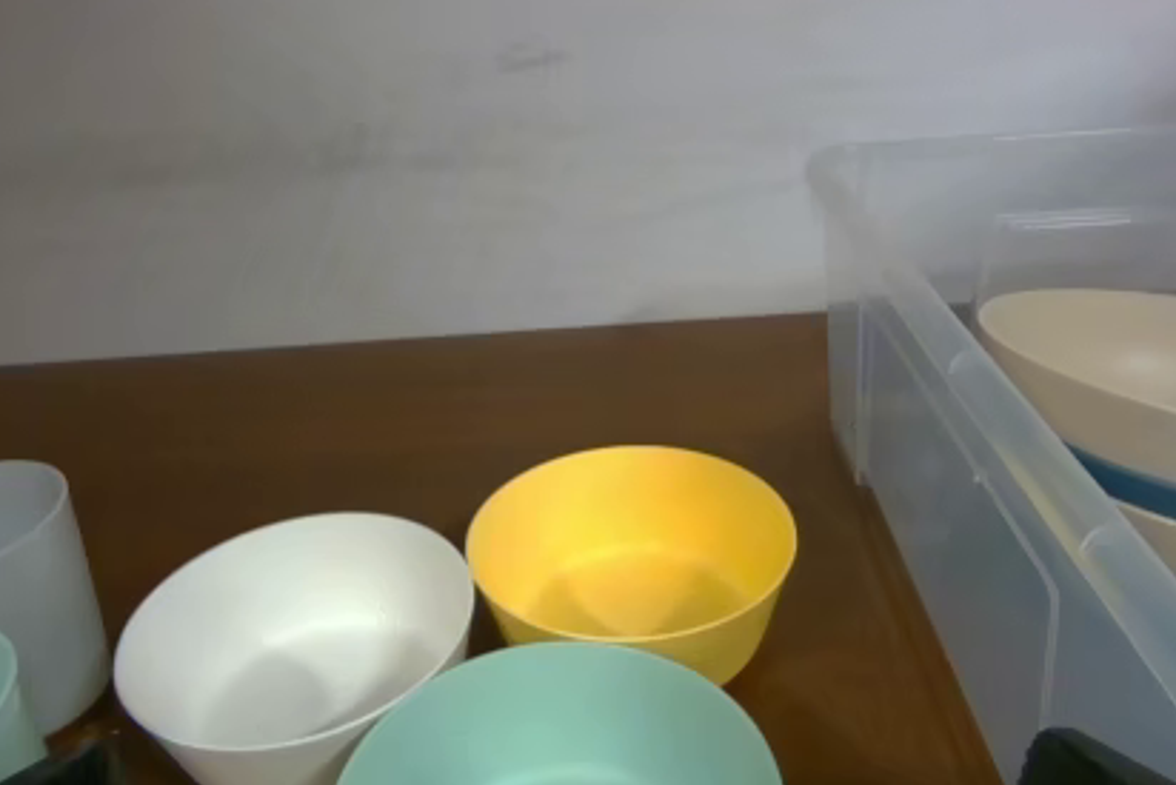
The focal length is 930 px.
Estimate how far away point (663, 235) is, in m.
0.592
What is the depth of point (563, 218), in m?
0.586
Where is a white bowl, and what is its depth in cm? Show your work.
Position in the image: (306, 623)
Edge pixels: (181, 761), (404, 520)
Apparent size = sqrt((404 - 181)**2 + (761 - 520)**2) = 328 px
True size ~ 11.6 cm
Distance = focal length * true size / apparent size = 930 * 11.6 / 328 = 32.9 cm
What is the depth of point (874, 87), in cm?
54.6
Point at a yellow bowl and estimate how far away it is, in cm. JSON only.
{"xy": [635, 540], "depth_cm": 39.8}
